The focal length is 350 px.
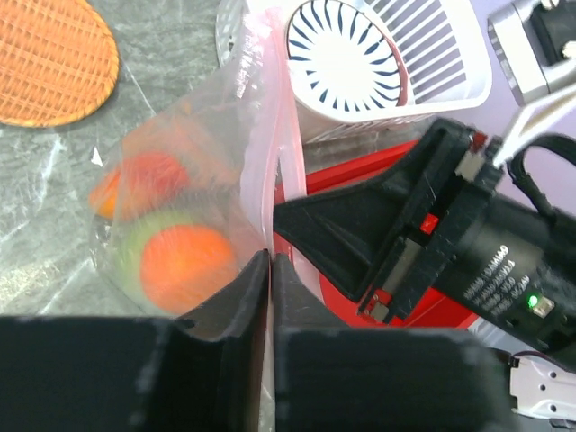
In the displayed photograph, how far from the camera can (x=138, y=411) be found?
2.9 centimetres

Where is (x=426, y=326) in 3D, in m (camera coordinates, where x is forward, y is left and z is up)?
(0.548, -0.218, -0.169)

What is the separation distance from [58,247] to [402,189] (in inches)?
13.93

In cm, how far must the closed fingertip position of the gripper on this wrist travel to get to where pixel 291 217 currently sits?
6.5

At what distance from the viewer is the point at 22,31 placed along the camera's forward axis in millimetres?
374

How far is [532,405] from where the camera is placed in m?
0.41

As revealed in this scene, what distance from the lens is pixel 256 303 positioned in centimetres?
9.2

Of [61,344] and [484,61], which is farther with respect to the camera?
[484,61]

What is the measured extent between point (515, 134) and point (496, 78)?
0.61 meters

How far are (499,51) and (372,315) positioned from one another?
0.13 metres

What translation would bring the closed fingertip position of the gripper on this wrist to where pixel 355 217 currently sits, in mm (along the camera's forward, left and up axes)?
(39, -42, 18)

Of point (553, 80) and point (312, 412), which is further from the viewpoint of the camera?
point (553, 80)

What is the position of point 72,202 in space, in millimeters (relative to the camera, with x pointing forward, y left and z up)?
(375, 230, 18)

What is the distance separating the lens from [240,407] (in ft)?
0.22

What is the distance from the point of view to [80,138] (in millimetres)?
391

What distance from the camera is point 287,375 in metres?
0.03

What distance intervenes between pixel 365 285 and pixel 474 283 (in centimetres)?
5.1

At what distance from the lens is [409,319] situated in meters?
0.57

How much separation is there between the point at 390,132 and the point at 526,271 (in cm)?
53.1

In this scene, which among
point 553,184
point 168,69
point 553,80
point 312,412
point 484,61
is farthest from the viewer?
point 553,184

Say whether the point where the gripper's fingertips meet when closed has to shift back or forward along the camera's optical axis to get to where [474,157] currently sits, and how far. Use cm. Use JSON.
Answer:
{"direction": "back", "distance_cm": 1.9}

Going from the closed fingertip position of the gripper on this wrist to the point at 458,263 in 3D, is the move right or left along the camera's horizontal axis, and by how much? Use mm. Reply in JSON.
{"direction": "right", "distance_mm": 81}

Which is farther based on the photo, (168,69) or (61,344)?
(168,69)

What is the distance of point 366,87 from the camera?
53.6 centimetres

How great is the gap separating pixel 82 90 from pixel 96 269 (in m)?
0.20

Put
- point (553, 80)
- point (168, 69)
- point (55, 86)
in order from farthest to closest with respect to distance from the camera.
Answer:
point (168, 69)
point (55, 86)
point (553, 80)

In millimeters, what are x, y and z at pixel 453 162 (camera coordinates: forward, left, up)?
(146, -69, 23)
